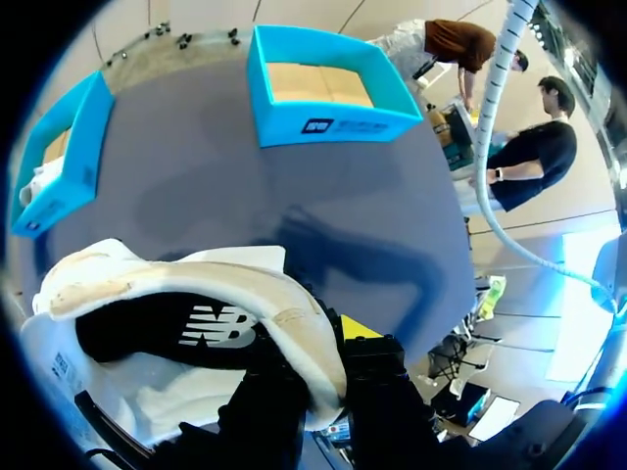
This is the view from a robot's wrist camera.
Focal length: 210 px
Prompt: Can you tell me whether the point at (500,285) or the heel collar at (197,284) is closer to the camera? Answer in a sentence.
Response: Between the point at (500,285) and the heel collar at (197,284), the lens is nearest to the heel collar at (197,284).

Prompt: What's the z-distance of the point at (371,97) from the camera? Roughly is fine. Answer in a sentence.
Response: From the viewpoint of this photo, the point at (371,97) is 0.52 meters away.

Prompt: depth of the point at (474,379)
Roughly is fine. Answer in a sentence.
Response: The point at (474,379) sits 1.47 meters from the camera.

